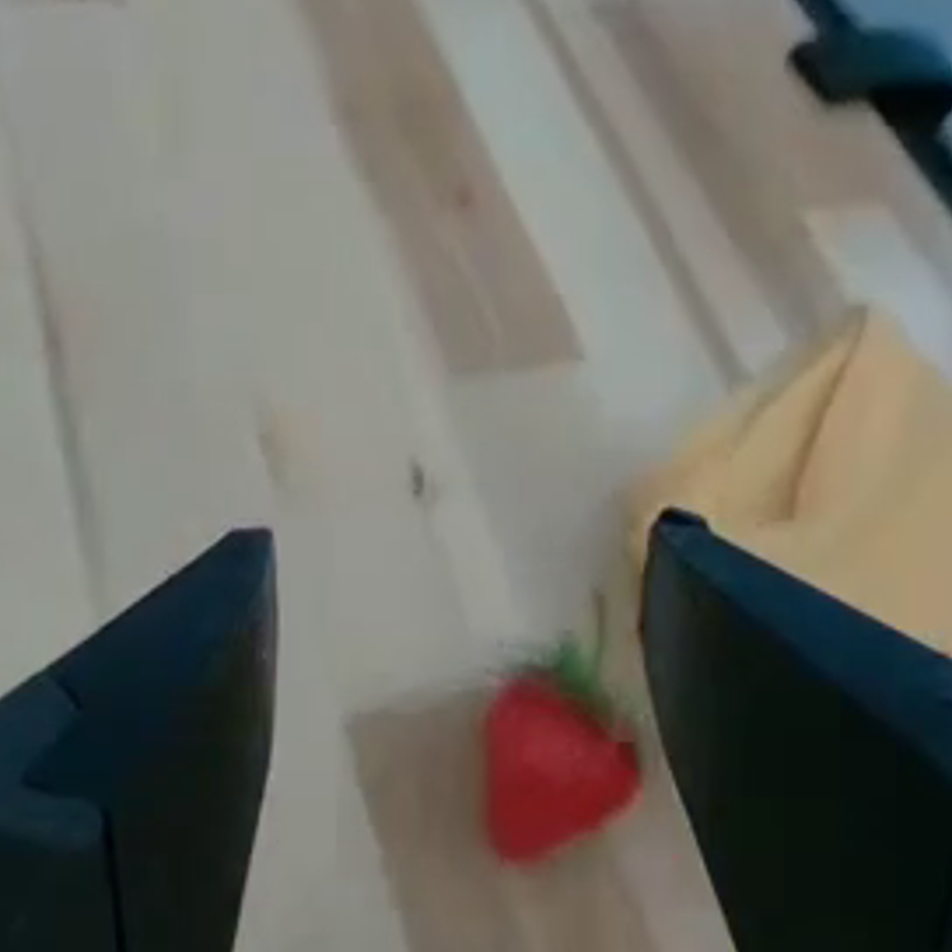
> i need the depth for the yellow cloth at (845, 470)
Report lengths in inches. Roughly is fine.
About 10in
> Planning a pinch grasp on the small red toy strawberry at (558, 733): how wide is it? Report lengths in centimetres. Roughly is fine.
About 3cm
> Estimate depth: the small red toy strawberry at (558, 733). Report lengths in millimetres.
About 207mm
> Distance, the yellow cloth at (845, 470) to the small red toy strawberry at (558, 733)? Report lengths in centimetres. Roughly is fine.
About 10cm
